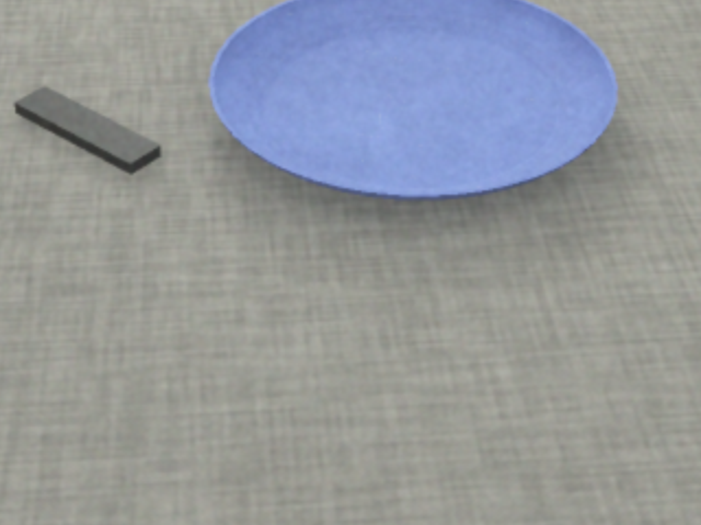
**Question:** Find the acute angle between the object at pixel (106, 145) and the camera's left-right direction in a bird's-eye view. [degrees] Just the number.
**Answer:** 39

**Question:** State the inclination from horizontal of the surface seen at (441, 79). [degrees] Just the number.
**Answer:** 0

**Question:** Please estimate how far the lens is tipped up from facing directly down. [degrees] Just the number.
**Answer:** 51

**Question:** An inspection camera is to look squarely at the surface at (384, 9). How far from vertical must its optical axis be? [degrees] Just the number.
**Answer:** 27

